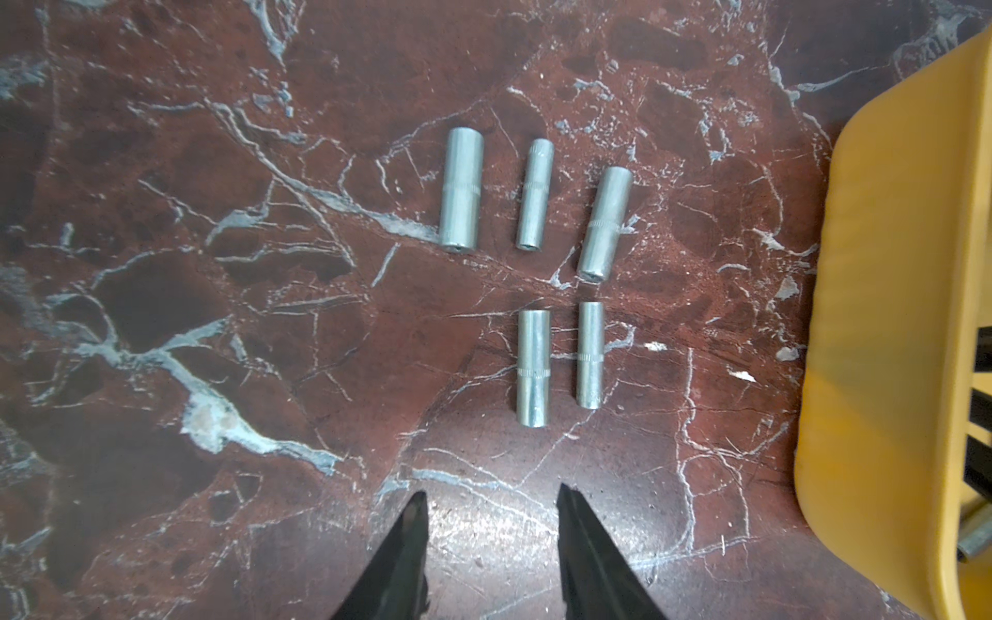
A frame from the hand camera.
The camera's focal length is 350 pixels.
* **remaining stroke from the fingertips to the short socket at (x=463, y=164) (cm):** 10
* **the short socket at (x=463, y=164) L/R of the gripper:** left
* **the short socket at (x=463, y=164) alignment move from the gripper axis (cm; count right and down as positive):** [-1, -7]
